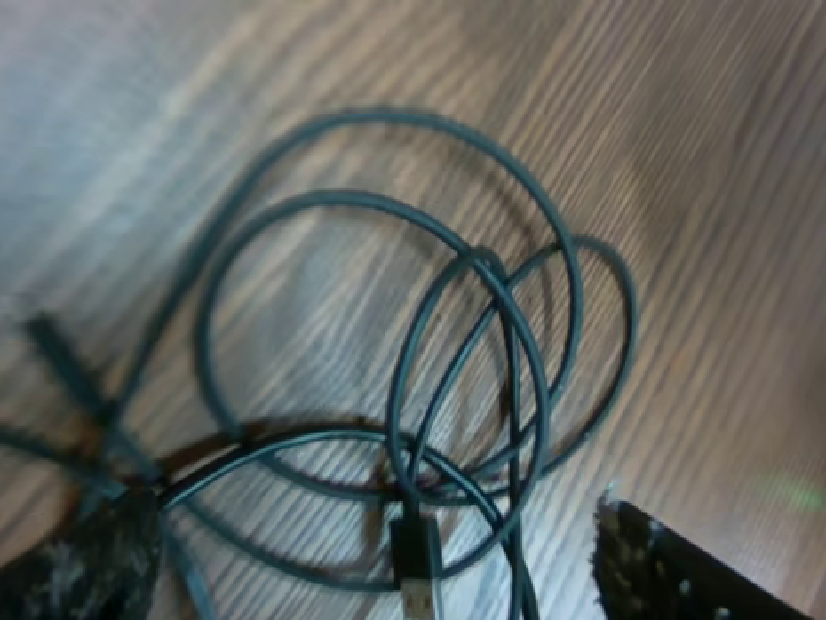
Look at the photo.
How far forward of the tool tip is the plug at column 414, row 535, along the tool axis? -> about 59 mm
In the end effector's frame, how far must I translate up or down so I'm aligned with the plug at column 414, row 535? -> 65 mm down
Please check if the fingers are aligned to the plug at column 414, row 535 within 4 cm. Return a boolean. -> false
